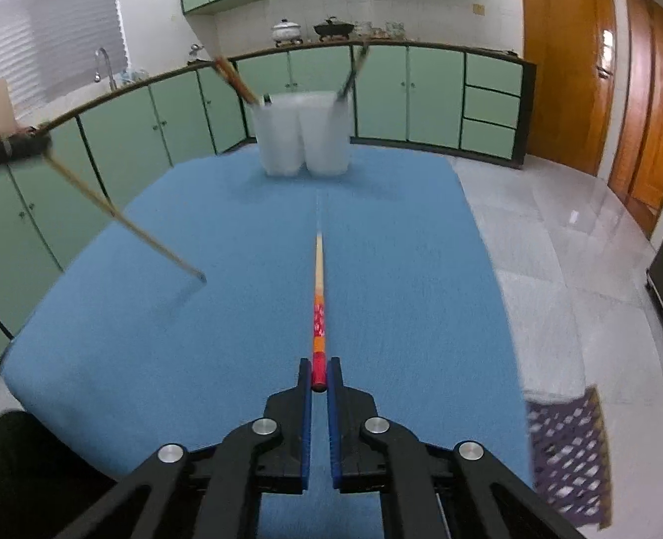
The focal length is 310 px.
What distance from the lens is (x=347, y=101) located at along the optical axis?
40.1 cm

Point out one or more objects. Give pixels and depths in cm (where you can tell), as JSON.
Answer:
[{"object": "patterned mat", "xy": [565, 456]}, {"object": "red-and-wood chopstick", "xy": [318, 298]}, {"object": "white two-compartment holder", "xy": [301, 134], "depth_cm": 43.6}, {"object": "blue cloth", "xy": [229, 347], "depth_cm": 23.7}]

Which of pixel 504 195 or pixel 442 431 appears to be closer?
pixel 442 431

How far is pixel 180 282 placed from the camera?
302mm

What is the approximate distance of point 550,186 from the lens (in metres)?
1.620

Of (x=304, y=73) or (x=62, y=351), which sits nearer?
(x=62, y=351)

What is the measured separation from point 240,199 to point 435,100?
1826 mm

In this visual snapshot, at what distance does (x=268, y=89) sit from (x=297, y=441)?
8.115 ft

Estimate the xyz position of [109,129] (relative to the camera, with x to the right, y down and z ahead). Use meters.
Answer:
(-1.154, -0.767, 1.166)

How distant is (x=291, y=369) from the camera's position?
22.0 centimetres

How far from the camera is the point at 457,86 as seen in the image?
5.198 feet

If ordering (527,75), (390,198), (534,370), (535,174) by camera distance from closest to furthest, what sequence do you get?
(390,198), (534,370), (527,75), (535,174)

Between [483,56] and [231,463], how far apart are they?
2.149 meters

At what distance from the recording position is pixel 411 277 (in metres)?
0.289

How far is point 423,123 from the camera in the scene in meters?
1.847

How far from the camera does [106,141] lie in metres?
1.177

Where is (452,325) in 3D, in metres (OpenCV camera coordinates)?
(0.103, 0.046, 0.243)

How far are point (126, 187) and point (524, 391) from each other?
6.552 ft
